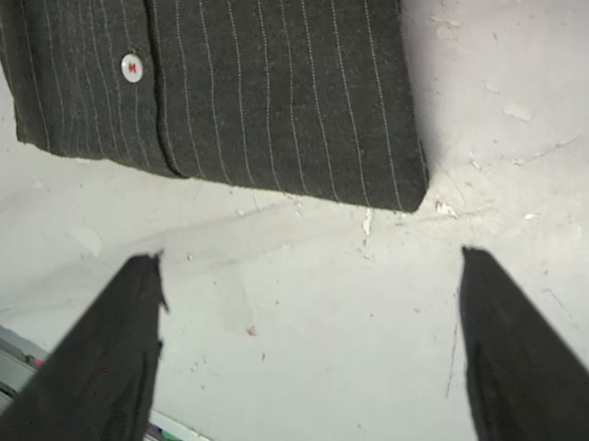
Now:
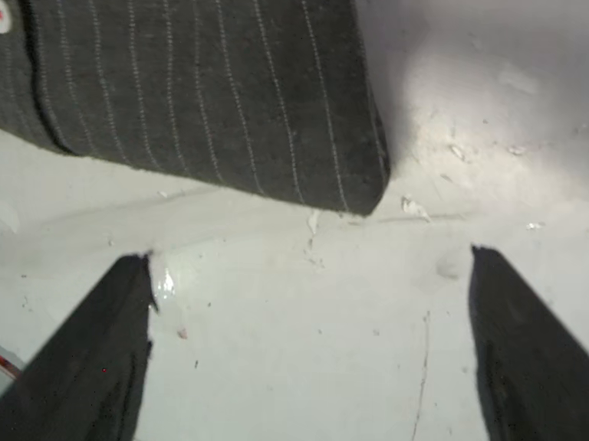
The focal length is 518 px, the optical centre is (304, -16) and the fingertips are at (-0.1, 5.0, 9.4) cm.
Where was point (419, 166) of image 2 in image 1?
[448, 177]
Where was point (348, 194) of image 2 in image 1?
[402, 195]
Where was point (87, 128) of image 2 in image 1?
[198, 153]
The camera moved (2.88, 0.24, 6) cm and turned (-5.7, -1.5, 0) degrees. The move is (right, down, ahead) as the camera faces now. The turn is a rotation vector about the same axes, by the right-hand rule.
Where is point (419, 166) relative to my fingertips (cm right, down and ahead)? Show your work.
In image 1: (448, 177)
Lens distortion: small, but non-square pixels can throw off triangulation
Estimated depth ~ 14.3 cm
Right of the camera ~ 3.2 cm
Down from the camera ~ 4.7 cm
Offset = (right, down, depth) - fingertips = (3.2, 4.7, 14.3) - (-0.1, 5.0, 9.4) = (3.3, -0.3, 4.9) cm
Is that point where the fingertips would close? no
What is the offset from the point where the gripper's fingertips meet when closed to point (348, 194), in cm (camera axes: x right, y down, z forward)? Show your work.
In image 1: (402, 195)
Lens distortion: small
Corrected for the turn = (402, 195) rotated by (5.7, 1.5, 0) degrees = (412, 138)
Parallax in x = 412 - 348 = 64 px
Pixels from centre = 412 - 304 = 108 px
Depth = (focal length * move right - pixels from centre * move ahead) / parallax = (518 * 2.88 - 108 * 6) / 64 = (1491.84 - 648) / 64 = 843.84 / 64 = 13.2 cm
Right of the camera ~ 1.1 cm
Down from the camera ~ 5.0 cm
Offset = (right, down, depth) - fingertips = (1.1, 5.0, 13.2) - (-0.1, 5.0, 9.4) = (1.2, 0.0, 3.8) cm
Is that point where the fingertips would close? no
